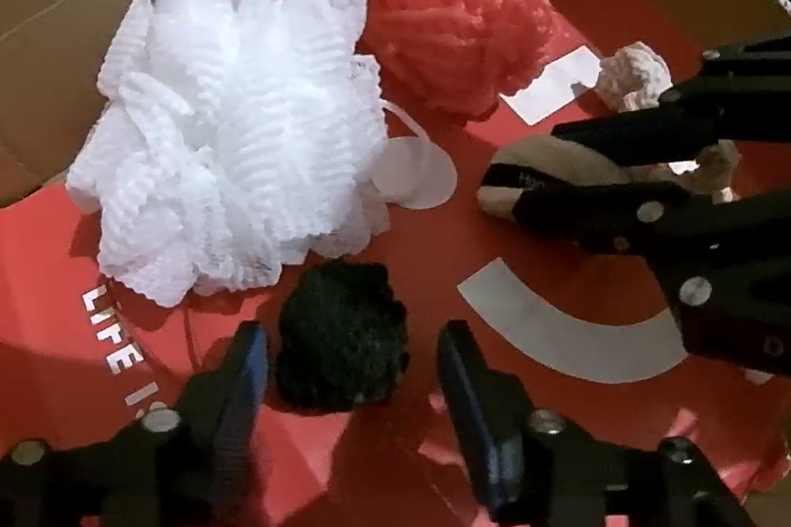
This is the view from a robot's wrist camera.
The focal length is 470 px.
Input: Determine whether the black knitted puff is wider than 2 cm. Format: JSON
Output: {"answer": true}
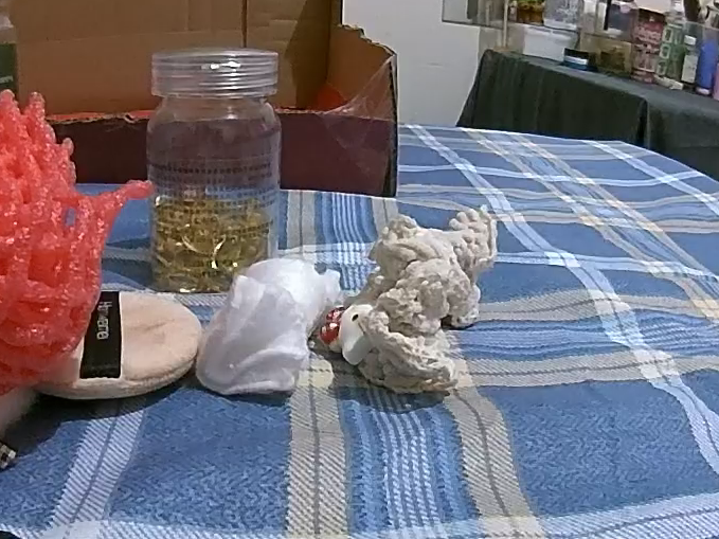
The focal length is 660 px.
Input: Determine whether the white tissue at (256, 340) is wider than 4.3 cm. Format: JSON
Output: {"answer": false}
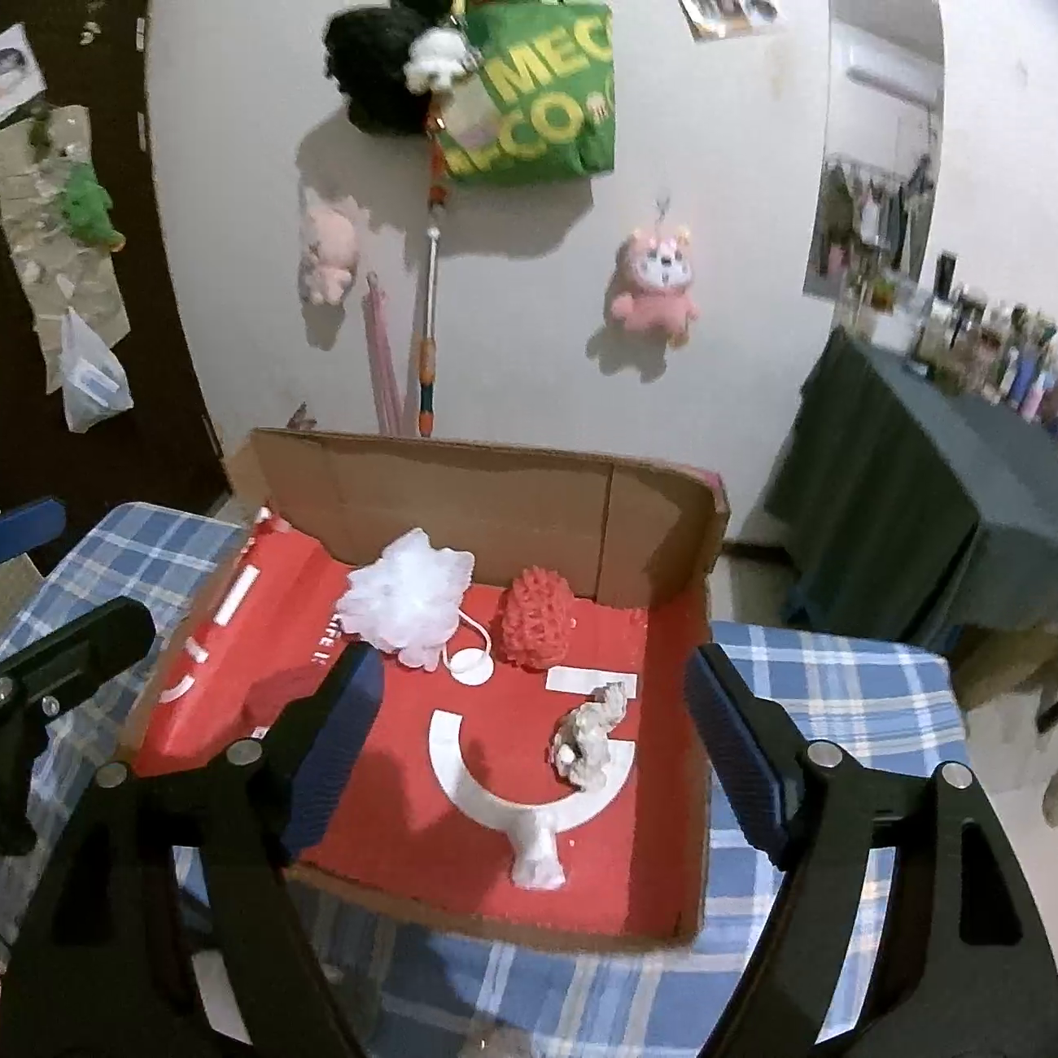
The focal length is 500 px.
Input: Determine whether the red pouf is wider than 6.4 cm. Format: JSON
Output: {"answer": false}
